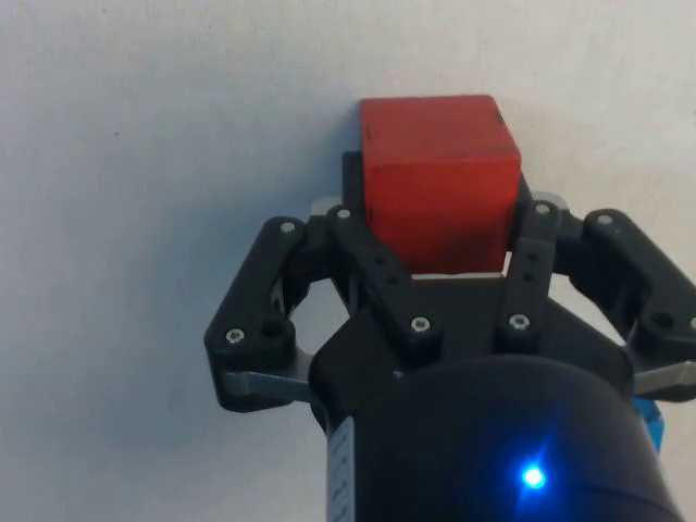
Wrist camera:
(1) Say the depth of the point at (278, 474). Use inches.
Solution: Roughly 15.1 in from the viewpoint.
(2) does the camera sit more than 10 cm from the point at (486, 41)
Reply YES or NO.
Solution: YES
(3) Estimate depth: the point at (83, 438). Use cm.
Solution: I'd estimate 35.9 cm.
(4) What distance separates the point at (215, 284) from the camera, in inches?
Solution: Roughly 11.7 in from the viewpoint.
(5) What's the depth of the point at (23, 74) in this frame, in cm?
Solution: I'd estimate 23.6 cm.
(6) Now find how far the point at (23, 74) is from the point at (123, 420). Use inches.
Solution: I get 7.4 in.
